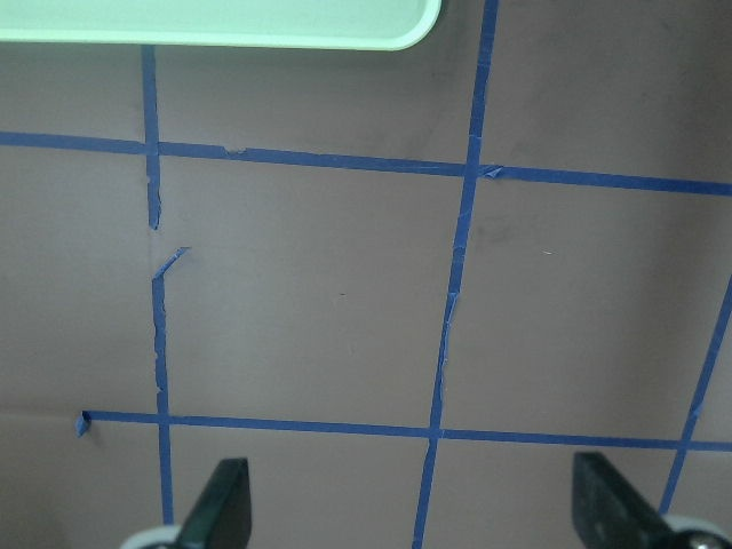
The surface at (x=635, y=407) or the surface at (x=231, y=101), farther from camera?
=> The surface at (x=635, y=407)
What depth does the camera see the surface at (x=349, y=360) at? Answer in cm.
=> 45.7 centimeters
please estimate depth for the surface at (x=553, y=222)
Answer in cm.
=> 42.4 centimeters
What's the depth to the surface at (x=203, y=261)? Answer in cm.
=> 42.6 centimeters
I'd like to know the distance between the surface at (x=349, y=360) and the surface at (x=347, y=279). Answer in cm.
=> 7.4 centimeters
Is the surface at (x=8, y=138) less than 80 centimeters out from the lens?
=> Yes
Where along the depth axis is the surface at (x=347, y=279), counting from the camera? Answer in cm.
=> 43.4 centimeters
